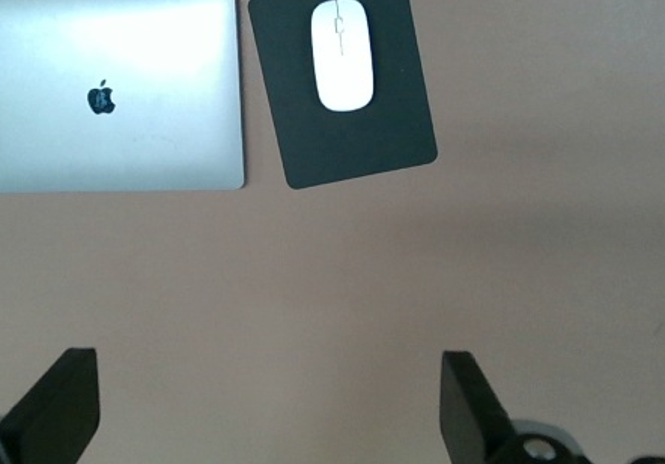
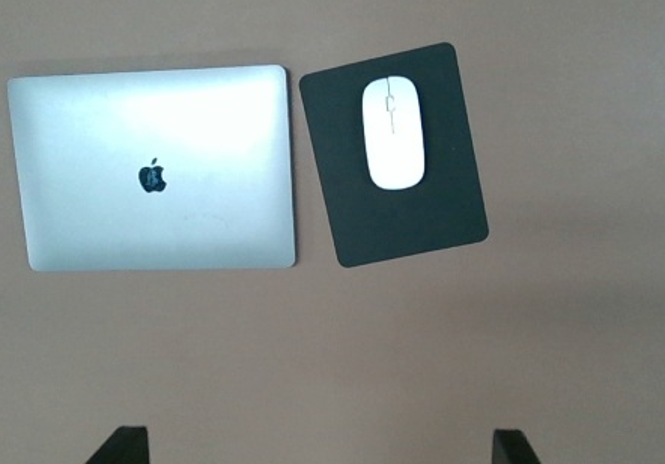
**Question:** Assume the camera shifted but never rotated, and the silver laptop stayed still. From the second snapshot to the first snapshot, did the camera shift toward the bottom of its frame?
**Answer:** yes

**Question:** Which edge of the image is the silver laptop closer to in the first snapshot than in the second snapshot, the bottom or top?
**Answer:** top

